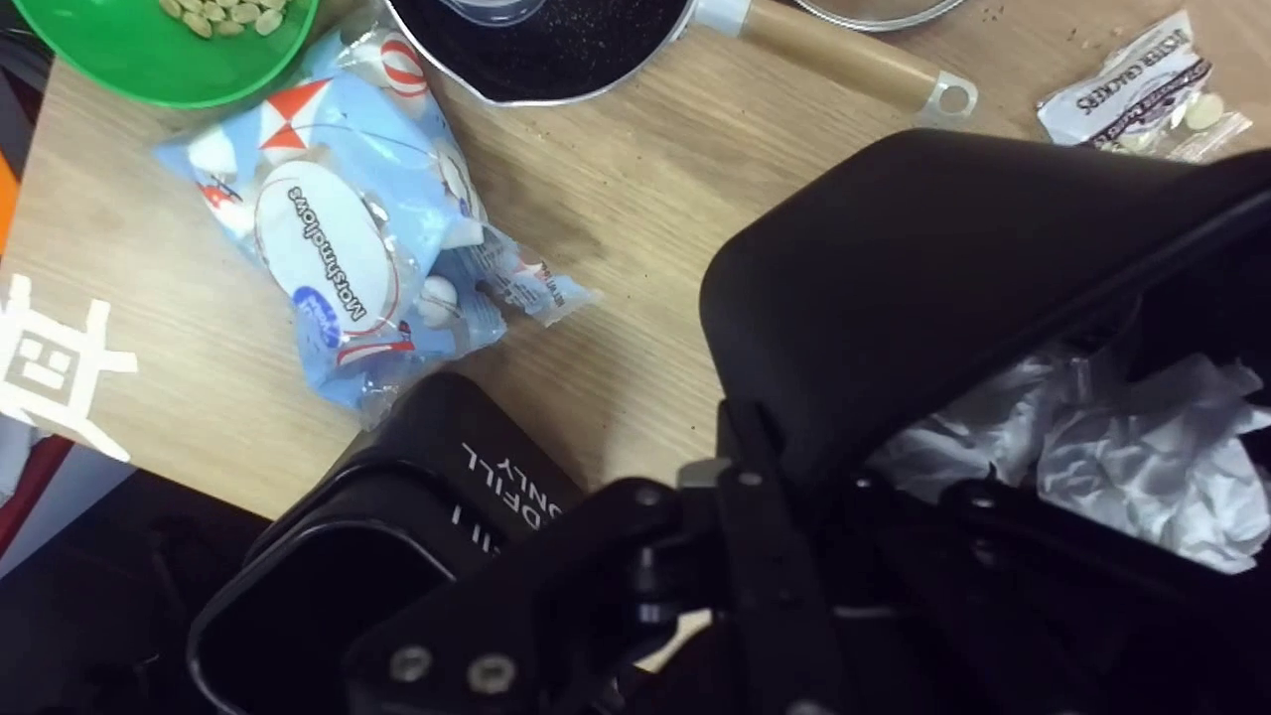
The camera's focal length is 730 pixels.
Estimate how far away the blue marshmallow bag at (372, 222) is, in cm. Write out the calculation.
True size ≈ 16.9 cm
Endpoints: (284, 90), (461, 355)
Size in the image = √((461 - 284)² + (355 - 90)²) = 319 px
Distance = focal length · true size / size in the image = 730 · 16.9 / 319 = 38.7 cm
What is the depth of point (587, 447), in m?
0.529
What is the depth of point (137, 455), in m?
0.514
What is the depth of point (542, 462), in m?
0.496
